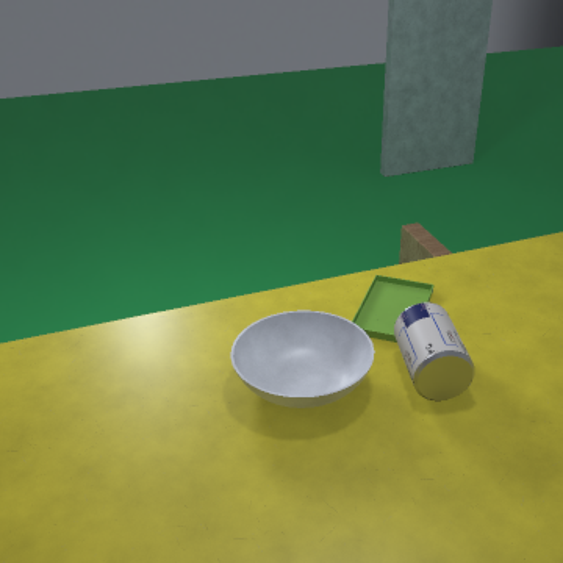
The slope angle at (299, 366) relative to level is 1 deg.
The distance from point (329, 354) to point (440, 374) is 0.156 metres.
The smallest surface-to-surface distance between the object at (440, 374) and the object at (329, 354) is 0.038 metres.
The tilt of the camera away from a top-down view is 59 deg.
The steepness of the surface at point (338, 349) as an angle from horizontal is 42 deg.
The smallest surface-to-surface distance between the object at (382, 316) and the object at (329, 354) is 0.045 metres.
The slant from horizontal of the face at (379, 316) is 0 deg.
